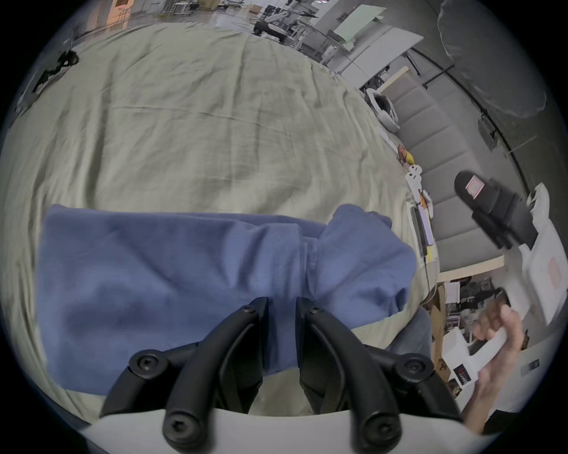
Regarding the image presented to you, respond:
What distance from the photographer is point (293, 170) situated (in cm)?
18.7

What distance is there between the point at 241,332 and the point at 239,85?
29.5 centimetres

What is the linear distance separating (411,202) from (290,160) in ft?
1.510

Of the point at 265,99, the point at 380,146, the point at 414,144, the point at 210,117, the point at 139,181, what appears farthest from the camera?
the point at 414,144

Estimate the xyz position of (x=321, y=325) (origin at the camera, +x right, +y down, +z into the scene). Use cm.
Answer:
(1.8, 4.7, 7.1)

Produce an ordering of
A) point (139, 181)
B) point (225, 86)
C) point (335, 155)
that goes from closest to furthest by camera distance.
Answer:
point (139, 181), point (225, 86), point (335, 155)

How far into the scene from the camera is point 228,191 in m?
0.140

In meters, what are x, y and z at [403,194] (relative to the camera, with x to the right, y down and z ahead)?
(0.347, -0.096, 0.402)

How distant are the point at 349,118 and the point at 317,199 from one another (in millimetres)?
333

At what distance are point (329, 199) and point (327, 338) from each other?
0.170 metres

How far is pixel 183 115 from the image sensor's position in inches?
5.17

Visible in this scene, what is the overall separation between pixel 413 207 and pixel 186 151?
567 millimetres

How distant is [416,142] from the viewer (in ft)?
1.977

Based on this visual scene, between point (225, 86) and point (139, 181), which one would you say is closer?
point (139, 181)

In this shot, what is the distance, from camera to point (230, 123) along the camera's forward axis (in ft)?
0.525

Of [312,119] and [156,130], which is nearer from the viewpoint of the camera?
[156,130]

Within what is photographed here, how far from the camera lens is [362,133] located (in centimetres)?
37.2

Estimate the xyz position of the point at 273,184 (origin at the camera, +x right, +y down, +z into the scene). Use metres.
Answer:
(-0.010, -0.044, 0.166)

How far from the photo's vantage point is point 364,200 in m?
0.257

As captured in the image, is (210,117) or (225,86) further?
(225,86)

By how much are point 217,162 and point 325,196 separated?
131mm

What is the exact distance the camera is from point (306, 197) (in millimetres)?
184

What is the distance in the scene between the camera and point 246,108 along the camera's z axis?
0.180m
